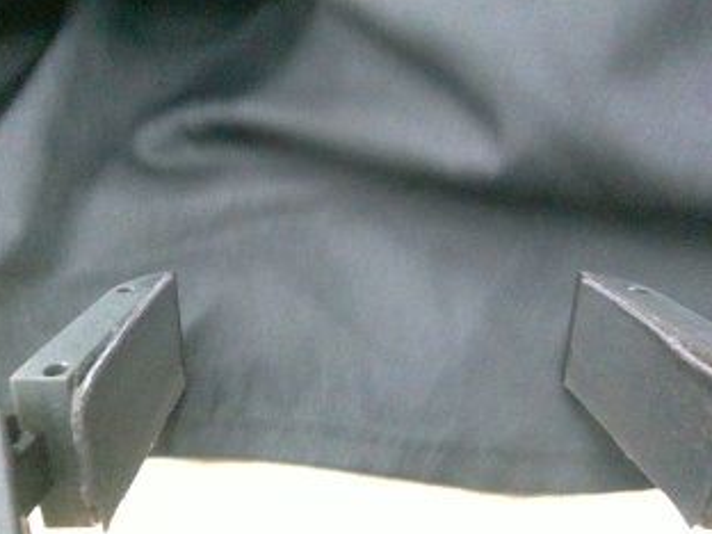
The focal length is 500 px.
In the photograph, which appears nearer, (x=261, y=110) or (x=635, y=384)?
(x=635, y=384)

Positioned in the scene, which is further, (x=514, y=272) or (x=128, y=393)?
(x=514, y=272)

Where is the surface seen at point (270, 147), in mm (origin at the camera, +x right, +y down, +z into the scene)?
(-19, -26, 105)

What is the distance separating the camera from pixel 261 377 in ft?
0.310

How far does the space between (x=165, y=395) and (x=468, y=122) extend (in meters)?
0.073

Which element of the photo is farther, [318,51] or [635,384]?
[318,51]

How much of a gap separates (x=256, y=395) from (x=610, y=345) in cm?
6.2

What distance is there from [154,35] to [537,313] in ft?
0.329

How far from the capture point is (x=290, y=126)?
102mm

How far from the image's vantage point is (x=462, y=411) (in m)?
0.093

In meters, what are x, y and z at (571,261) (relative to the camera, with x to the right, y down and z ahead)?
(0.043, -0.001, 0.102)

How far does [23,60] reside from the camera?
0.342 ft

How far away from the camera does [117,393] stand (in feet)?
0.216

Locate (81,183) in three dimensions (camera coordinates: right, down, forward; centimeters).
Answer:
(-5.8, -1.7, 10.0)

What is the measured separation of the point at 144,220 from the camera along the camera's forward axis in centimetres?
10.1

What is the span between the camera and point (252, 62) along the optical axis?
108mm

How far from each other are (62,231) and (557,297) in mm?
101

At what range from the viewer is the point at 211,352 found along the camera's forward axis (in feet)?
0.313

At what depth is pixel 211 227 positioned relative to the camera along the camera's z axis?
0.103 metres

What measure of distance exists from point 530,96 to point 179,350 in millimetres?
83
